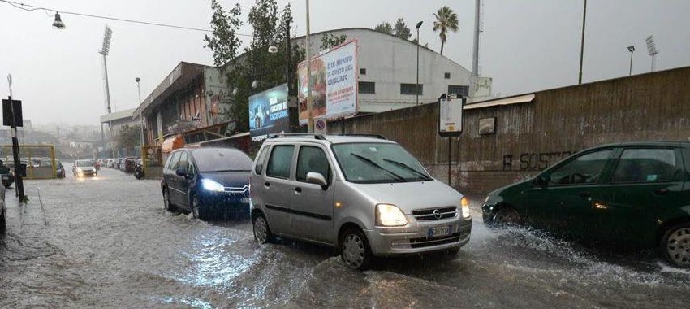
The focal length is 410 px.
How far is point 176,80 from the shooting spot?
36781 mm

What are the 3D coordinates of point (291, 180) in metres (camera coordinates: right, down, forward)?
(-0.77, 0.38, 5.86)

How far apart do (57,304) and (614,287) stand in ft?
19.7

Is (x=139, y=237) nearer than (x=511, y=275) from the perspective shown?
No

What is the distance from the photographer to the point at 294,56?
33.0 m

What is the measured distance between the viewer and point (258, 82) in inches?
1222

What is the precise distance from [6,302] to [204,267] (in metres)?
2.09

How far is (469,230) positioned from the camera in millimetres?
5258

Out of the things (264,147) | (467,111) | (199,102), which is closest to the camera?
(264,147)

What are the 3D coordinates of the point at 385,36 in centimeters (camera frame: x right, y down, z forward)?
(399, -1174, 4069)

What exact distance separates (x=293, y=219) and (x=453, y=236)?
2221mm

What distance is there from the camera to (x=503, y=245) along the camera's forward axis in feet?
20.7

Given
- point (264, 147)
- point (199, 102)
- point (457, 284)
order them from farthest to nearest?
point (199, 102)
point (264, 147)
point (457, 284)

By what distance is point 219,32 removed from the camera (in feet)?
106

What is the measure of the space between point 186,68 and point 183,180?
89.7 feet

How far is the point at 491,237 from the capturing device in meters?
6.81

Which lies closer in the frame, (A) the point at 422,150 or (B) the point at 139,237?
(B) the point at 139,237

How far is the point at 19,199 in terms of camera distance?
1199cm

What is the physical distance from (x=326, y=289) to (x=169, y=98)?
165 feet

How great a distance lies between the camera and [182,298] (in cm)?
441

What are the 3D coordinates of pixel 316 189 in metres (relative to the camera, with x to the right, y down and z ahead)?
(-0.37, 0.46, 5.41)

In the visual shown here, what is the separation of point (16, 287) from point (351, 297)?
13.1 feet

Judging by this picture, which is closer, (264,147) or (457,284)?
(457,284)
